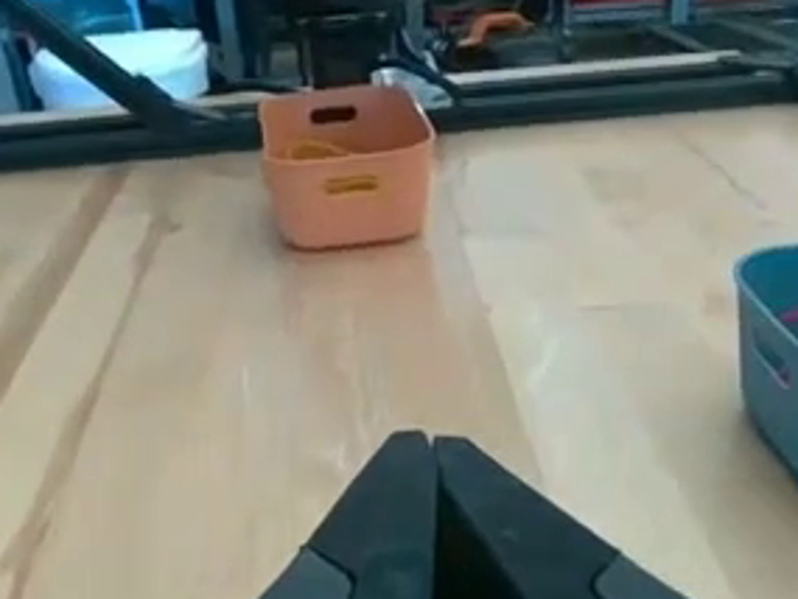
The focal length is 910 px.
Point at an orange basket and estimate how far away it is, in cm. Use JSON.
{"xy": [343, 132], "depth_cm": 64.4}
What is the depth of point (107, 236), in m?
0.593
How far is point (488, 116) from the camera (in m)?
0.728
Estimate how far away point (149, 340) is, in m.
0.464
